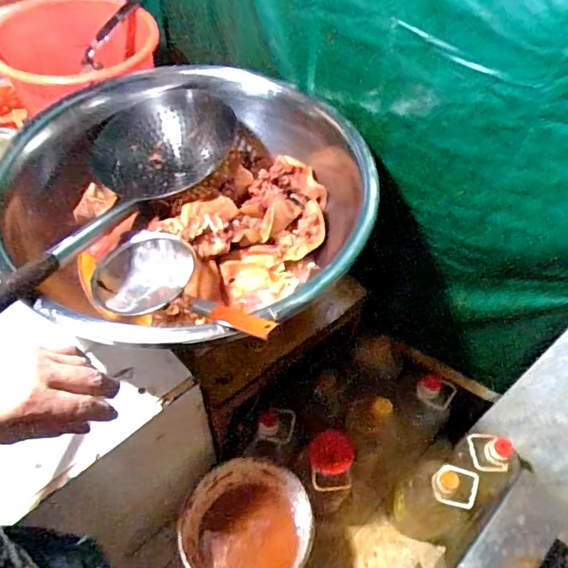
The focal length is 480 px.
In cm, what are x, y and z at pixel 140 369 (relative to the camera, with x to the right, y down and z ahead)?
(-27.0, 16.2, 90.7)

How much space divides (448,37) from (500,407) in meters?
0.909

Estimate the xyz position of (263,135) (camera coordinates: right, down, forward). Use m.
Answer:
(-0.046, -0.338, 1.108)

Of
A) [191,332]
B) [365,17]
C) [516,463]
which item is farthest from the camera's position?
[516,463]

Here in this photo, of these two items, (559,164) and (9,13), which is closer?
(559,164)

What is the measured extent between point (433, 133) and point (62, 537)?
84.7 centimetres

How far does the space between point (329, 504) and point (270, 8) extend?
1346 millimetres

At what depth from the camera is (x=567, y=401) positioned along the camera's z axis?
1.071 meters

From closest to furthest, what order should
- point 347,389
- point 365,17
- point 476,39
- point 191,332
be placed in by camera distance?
1. point 191,332
2. point 476,39
3. point 365,17
4. point 347,389

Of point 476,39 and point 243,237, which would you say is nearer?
point 476,39

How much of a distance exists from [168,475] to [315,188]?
0.709 meters

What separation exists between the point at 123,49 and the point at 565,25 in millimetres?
1047

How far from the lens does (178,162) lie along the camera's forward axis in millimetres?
1058

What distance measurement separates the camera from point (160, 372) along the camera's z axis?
900 mm

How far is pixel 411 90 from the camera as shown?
0.894m

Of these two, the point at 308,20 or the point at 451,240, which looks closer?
the point at 451,240

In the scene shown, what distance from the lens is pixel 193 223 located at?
87.7 cm

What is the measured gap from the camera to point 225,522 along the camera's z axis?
126.8 cm

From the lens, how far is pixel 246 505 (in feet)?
4.223

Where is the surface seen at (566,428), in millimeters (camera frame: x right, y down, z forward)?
(667, 341, 1114)

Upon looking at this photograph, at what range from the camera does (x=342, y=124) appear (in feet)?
3.197

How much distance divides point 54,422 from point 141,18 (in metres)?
1.152

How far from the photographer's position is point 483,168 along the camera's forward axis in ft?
2.826
